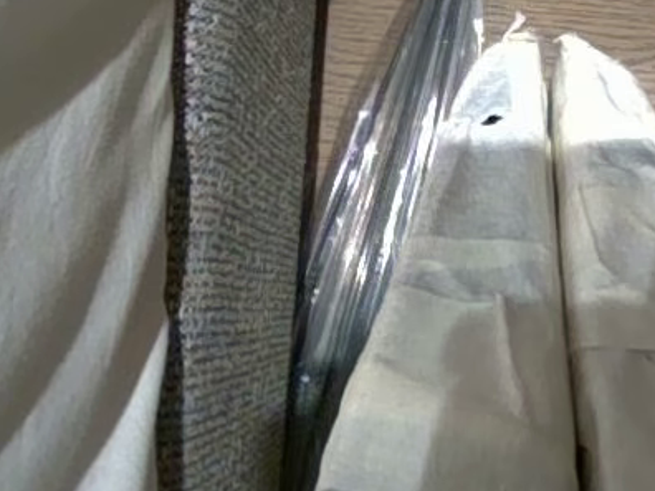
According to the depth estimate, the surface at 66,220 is 9.4 in from the camera.
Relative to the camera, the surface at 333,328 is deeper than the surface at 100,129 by 14.2 in.
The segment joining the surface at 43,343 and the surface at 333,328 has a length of 15.5 in.
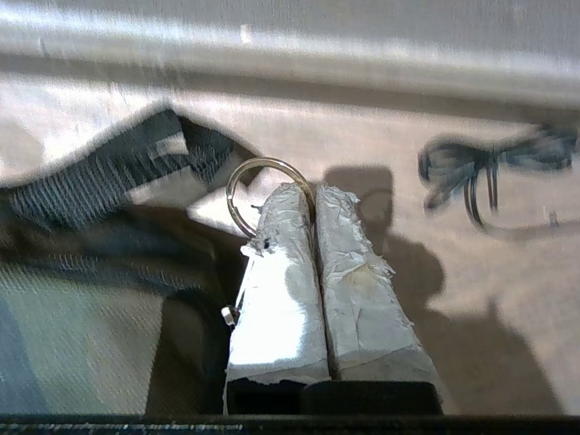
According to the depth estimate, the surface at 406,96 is 11.1 in from the camera.
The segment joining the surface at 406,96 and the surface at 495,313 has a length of 7.4 in.
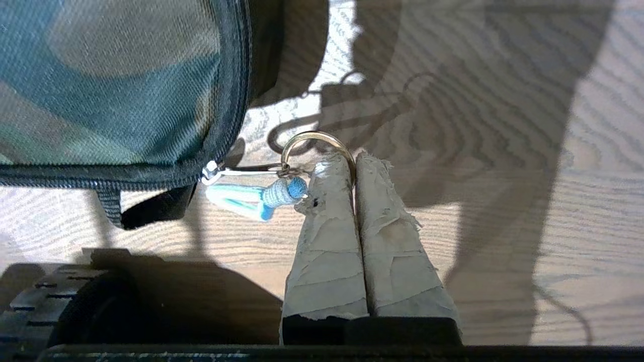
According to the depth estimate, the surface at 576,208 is 13.7 in from the camera.
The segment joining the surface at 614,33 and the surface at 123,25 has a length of 14.2 in.
